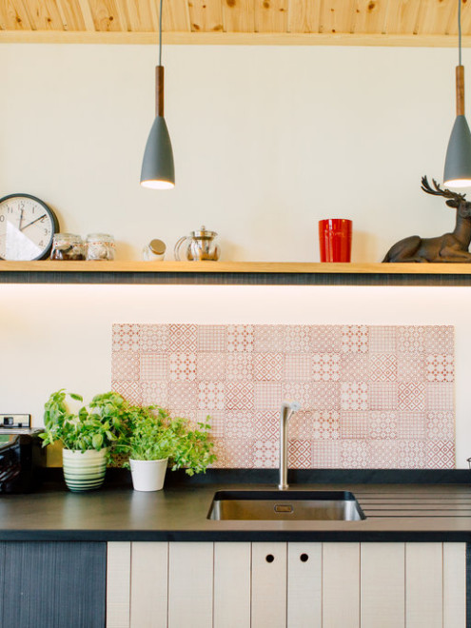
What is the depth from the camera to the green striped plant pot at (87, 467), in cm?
226.6
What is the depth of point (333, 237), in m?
2.320
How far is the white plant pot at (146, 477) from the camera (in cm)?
230.1
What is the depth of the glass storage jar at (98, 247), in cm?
234.4
